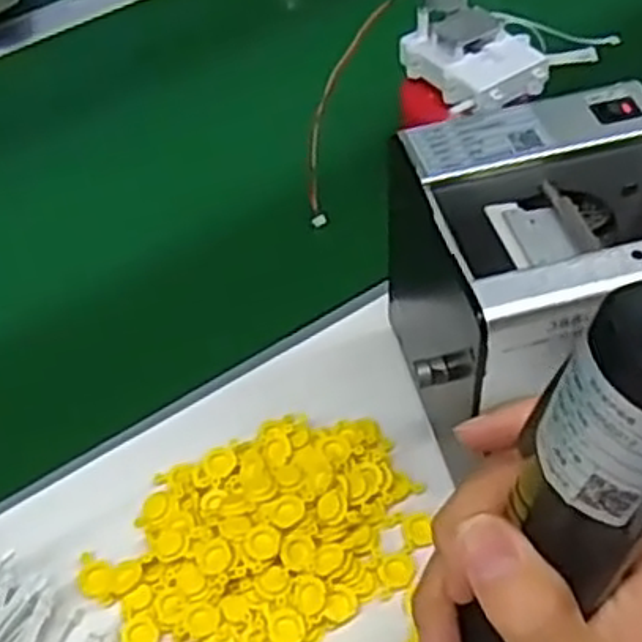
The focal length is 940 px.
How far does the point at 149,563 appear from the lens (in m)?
0.451

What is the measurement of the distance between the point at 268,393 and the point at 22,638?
0.597ft

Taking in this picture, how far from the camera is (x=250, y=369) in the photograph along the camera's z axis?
21.49 inches

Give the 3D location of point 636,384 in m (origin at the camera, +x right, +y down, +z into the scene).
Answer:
(0.072, 0.014, 0.216)

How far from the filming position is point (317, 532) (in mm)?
450

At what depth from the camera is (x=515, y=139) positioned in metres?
0.428

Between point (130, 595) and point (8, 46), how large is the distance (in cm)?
55.7

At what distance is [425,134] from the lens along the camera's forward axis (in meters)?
0.433

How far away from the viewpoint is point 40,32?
0.830 meters

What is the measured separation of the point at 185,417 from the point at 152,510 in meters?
0.070

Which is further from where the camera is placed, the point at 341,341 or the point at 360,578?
the point at 341,341

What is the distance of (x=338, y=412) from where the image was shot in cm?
53.0

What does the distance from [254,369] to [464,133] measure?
189 millimetres

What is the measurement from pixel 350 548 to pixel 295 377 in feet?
0.393

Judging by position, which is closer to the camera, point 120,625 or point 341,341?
point 120,625

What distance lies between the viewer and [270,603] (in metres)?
0.433

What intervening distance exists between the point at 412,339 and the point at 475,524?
0.852 ft

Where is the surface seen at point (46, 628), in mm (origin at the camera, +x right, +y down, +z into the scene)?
(-126, 141, 435)

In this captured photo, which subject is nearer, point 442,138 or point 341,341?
point 442,138

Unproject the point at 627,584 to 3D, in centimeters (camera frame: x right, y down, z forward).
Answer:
(9.1, 7.8, 28.4)

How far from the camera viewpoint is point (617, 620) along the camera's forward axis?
283mm
